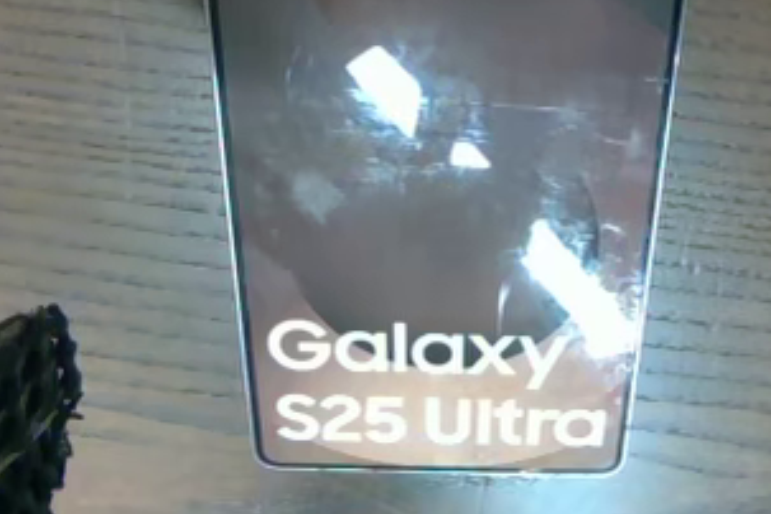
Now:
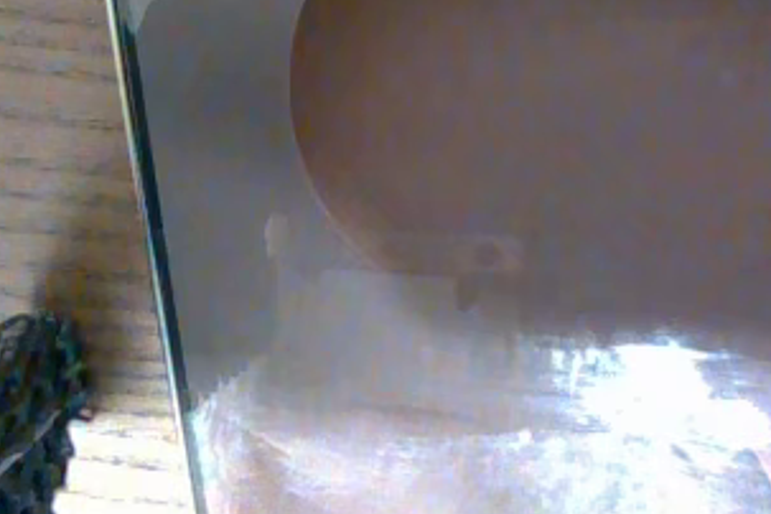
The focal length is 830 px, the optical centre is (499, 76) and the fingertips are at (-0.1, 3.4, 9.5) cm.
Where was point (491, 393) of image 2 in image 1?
[419, 140]
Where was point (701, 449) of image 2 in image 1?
[546, 174]
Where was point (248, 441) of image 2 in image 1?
[269, 174]
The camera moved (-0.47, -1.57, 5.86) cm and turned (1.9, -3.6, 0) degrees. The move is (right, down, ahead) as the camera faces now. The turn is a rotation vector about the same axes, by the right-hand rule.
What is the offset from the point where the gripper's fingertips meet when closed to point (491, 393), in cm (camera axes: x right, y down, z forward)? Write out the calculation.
In image 1: (419, 140)
Lens distortion: small
Corrected for the turn = (419, 140) rotated by (-1.9, 3.6, 0) degrees = (471, 167)
Parallax in y = 167 - 393 = -226 px
Pixels from centre = 167 - 76 = 91 px
Depth = (focal length · move down - pixels from centre · move ahead) / parallax = (830 · (-1.57) - 91 · 5.86) / (-226) = (-1303.1 - 533.26) / (-226) = -1836.36 / (-226) = 8.1 cm
Right of the camera = (x - centre x) · depth / focal length = (491 - 499) · 8.1 / 830 = -0.1 cm
Down from the camera = (y - centre y) · depth / focal length = (393 - 76) · 8.1 / 830 = 3.1 cm
Offset = (right, down, depth) - fingertips = (-0.1, 3.1, 8.1) - (-0.1, 3.4, 9.5) = (0.0, -0.3, -1.4) cm
Between the fingers? yes
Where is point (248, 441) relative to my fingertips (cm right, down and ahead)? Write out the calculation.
In image 1: (269, 174)
Lens distortion: small
Corrected for the turn = (269, 174) rotated by (-1.9, 3.6, 0) degrees = (323, 200)
Parallax in y = 200 - 441 = -241 px
Pixels from centre = 200 - 76 = 124 px
Depth = (focal length · move down - pixels from centre · move ahead) / parallax = (830 · (-1.57) - 124 · 5.86) / (-241) = (-1303.1 - 726.64) / (-241) = -2029.74 / (-241) = 8.4 cm
Right of the camera = (x - centre x) · depth / focal length = (248 - 499) · 8.4 / 830 = -2.5 cm
Down from the camera = (y - centre y) · depth / focal length = (441 - 76) · 8.4 / 830 = 3.7 cm
Offset = (right, down, depth) - fingertips = (-2.5, 3.7, 8.4) - (-0.1, 3.4, 9.5) = (-2.4, 0.3, -1.1) cm
Between the fingers? maybe
